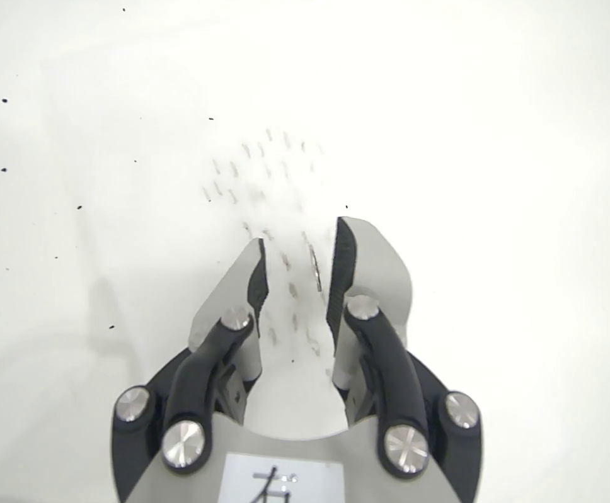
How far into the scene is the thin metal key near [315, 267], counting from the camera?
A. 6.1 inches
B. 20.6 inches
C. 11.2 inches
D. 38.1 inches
A.
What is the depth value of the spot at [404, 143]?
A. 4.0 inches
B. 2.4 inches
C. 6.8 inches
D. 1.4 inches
C.
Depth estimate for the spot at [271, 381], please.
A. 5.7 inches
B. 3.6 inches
A.
